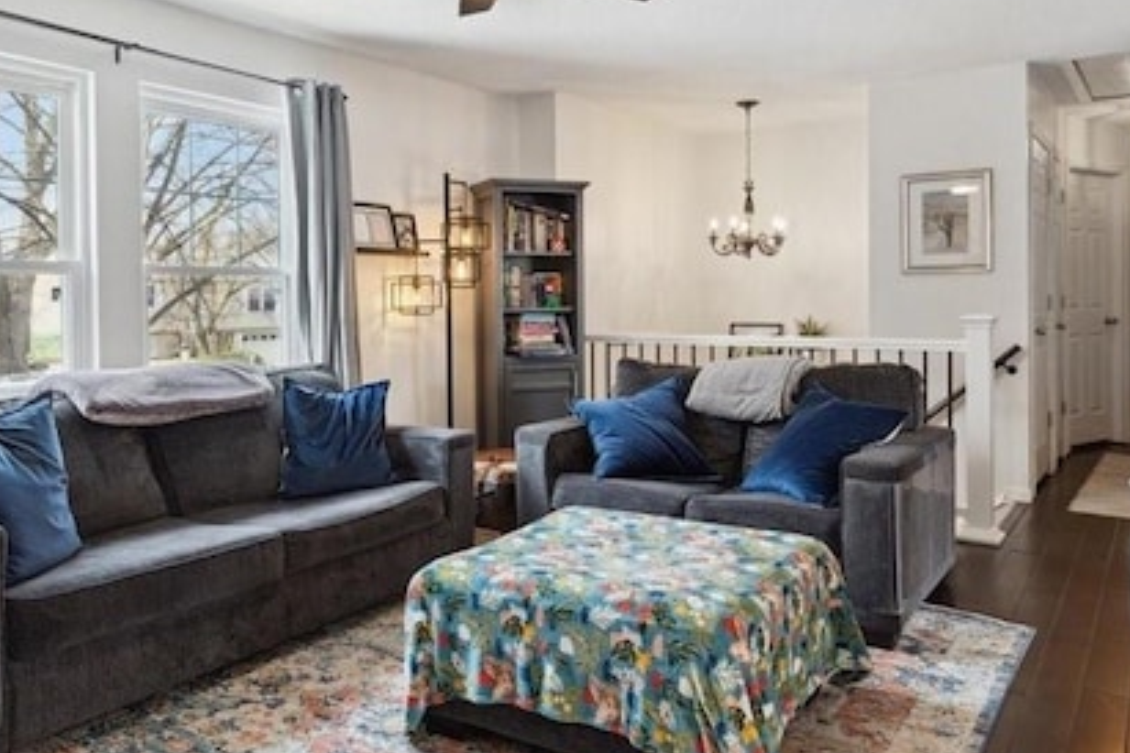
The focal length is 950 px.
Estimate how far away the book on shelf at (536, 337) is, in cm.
567.2
